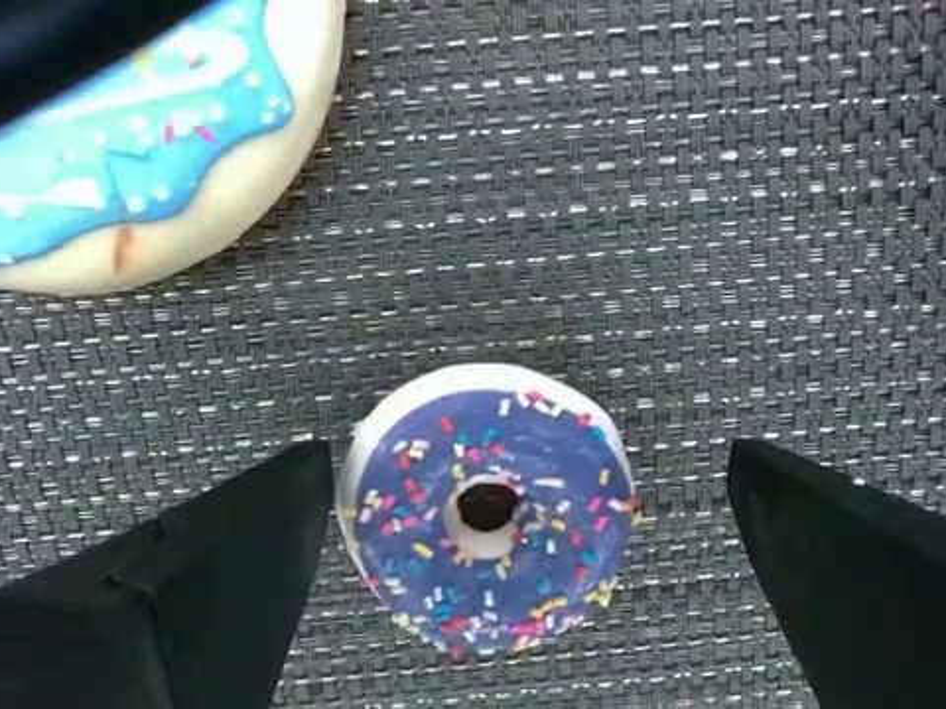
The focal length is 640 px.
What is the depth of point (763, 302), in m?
0.111
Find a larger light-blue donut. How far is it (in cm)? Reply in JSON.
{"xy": [138, 136], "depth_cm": 7.6}
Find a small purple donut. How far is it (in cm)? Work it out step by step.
Location: (487, 505)
Edge pixels: (360, 570), (619, 441)
Apparent size = √((619 - 360)² + (570 - 441)²) = 289 px
True size ≈ 4.7 cm
Depth = focal length · true size / apparent size = 640 · 4.7 / 289 = 10.4 cm
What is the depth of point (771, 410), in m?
0.116
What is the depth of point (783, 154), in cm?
10.5
